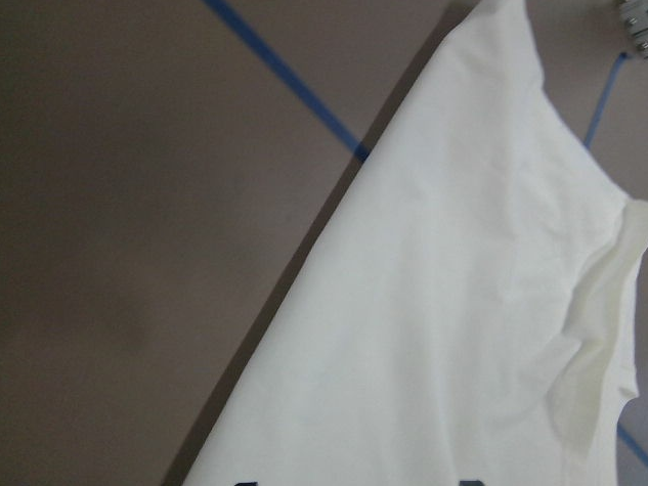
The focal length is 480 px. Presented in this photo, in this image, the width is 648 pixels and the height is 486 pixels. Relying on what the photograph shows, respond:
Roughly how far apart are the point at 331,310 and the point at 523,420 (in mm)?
171

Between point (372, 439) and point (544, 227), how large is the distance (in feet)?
0.637

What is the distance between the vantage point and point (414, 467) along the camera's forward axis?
0.860 ft

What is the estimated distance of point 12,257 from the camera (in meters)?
0.173

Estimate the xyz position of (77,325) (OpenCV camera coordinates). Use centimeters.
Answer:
(-9.5, 3.2, 18.4)

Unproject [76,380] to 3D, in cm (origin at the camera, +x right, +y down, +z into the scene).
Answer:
(-9.5, 5.3, 18.3)

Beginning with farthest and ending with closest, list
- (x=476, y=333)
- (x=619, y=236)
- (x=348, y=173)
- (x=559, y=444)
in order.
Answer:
(x=619, y=236), (x=559, y=444), (x=476, y=333), (x=348, y=173)

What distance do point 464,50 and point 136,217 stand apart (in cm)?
22.3

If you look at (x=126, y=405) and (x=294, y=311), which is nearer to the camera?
(x=126, y=405)

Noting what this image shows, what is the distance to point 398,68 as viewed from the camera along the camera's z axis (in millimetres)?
273

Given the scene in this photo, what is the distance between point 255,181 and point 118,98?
6.7 cm

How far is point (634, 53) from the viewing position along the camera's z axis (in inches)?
16.78

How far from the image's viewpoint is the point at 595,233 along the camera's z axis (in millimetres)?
372

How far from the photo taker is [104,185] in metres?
0.191

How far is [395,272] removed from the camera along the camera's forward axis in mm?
264

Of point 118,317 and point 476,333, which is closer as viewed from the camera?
point 118,317

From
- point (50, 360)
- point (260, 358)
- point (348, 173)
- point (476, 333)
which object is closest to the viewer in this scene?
point (50, 360)

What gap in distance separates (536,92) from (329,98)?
0.175m

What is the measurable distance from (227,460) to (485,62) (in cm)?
27.7

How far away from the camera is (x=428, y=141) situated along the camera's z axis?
281 millimetres

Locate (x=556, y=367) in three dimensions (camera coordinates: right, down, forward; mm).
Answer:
(165, 89, 337)

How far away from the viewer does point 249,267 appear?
22.2 cm

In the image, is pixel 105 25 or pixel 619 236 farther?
pixel 619 236
